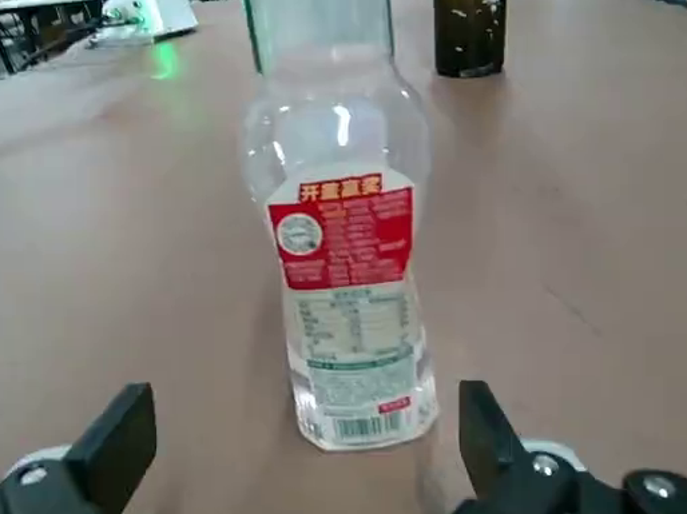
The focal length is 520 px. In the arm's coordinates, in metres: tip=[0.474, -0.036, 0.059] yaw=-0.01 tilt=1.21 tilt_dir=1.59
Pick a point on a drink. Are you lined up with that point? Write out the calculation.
Drink: pixel (340, 240)
Spot straight below the gripper: (331, 503)
Error right in the image: about 0.013 m
Error up in the image: about 0.014 m
Image right, in the arm's axes = (cos(yaw), sin(yaw)) = (cos(-0.01), sin(-0.01)) = (1.000, -0.010)
Image up, in the arm's axes = (-sin(yaw), cos(yaw)) = (0.010, 1.000)
Move = error right * image right + error up * image up = 0.013 * (1.000, -0.010) + 0.014 * (0.010, 1.000) = (0.013, 0.014) m
Target = tip + move = (0.474, -0.036) + (0.013, 0.014) = (0.487, -0.022) m
Distance to move = sqrt(0.013^2 + 0.014^2) = 0.019 m
Lined up (within 0.02 m)? 0.019 < 0.02, so yes
